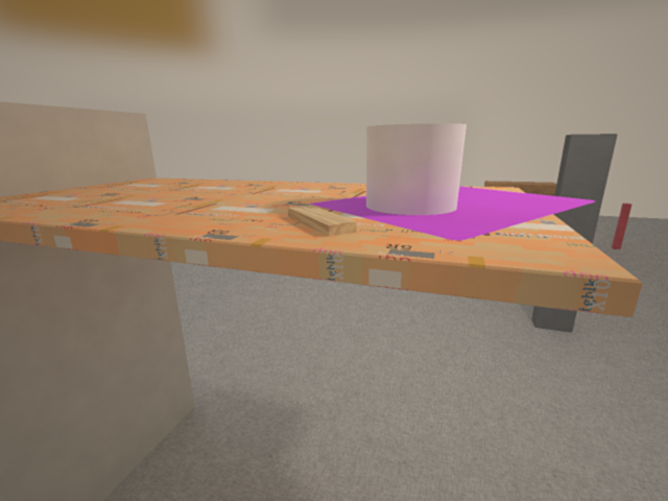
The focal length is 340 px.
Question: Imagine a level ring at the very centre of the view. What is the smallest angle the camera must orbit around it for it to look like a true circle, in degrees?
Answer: 72 deg

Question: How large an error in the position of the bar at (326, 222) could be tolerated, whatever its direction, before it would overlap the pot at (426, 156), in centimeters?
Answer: 8.6 centimeters

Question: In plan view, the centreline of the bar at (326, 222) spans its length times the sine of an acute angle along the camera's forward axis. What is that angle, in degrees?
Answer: 62 deg

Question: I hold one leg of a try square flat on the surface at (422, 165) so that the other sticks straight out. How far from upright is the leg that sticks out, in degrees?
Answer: 89 deg

